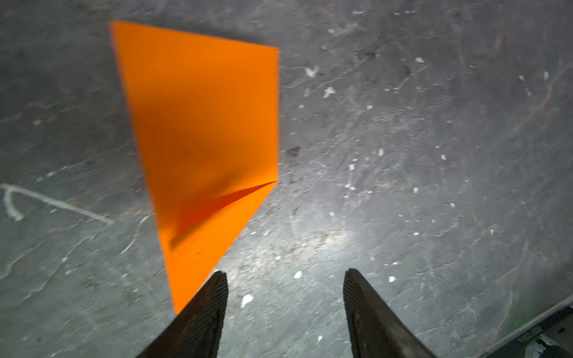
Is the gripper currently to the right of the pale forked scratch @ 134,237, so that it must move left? yes
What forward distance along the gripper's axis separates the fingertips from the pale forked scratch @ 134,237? Roughly 0.060 metres.
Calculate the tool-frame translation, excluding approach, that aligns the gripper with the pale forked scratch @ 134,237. 0.119 metres to the left, 0.029 metres down.
